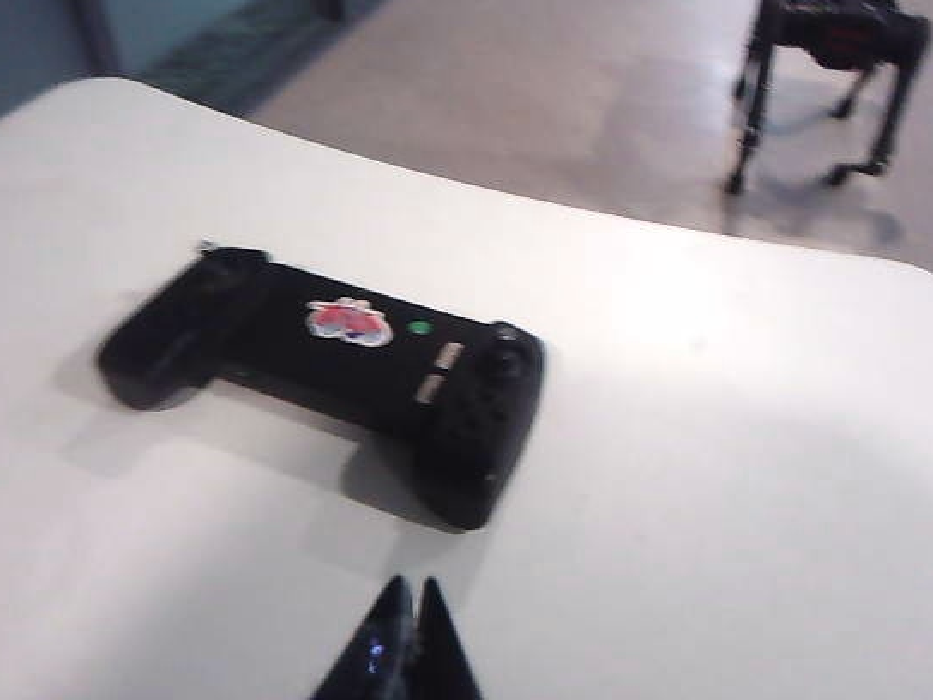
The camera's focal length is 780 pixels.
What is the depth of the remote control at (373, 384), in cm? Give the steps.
True size ≈ 21.0 cm
Edges: (149, 302), (523, 439)
Apparent size = sqrt((523 - 149)^2 + (439 - 302)^2) = 398 px
Distance = focal length * true size / apparent size = 780 * 21.0 / 398 = 41.2 cm
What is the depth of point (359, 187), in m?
0.570
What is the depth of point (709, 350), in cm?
45.3
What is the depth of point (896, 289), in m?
0.499
